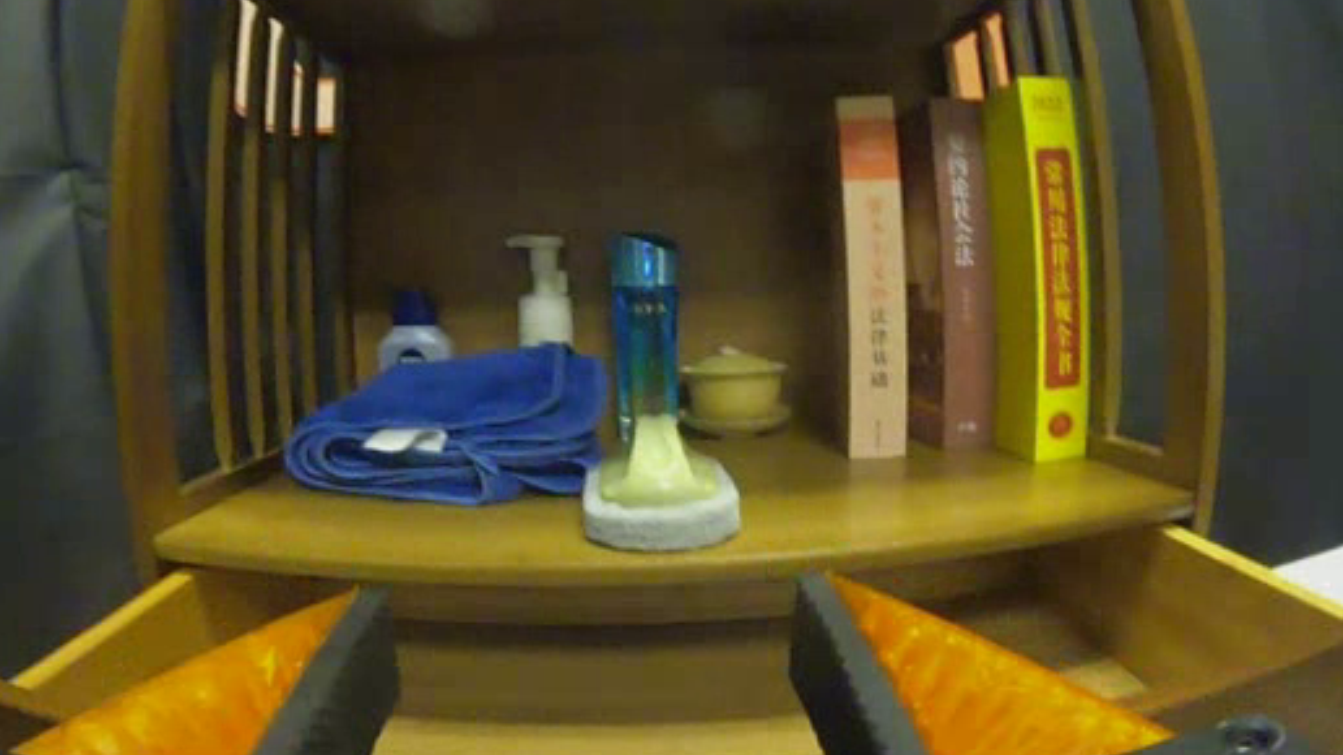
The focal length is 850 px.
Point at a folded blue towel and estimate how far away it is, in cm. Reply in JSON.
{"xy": [451, 423], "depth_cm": 52.2}
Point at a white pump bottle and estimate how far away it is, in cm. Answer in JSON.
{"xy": [540, 292], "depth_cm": 73.7}
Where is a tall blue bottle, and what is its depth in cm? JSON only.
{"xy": [644, 334], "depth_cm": 70.2}
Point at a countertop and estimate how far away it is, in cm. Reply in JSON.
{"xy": [925, 503], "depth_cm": 43.7}
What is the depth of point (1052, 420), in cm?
49.2
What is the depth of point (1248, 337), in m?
1.04
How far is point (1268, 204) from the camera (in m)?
1.06
